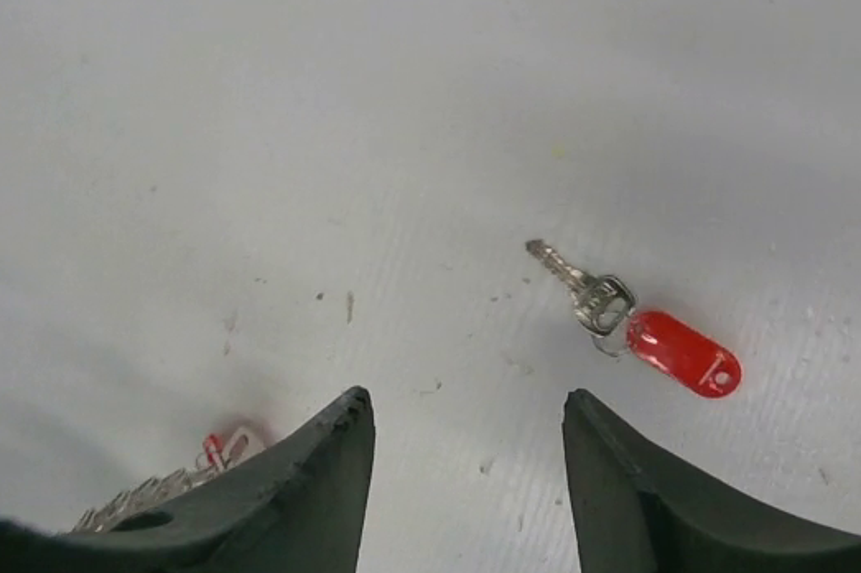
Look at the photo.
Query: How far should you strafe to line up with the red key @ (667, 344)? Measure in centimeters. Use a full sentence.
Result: The off-center distance of the red key @ (667, 344) from the gripper centerline is 7.9 cm right.
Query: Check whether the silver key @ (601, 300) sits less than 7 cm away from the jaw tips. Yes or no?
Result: No.
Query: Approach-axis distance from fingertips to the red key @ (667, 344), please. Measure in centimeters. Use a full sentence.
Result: Measured along the approach axis, the fingertips are short of the red key @ (667, 344) by 7.7 cm.
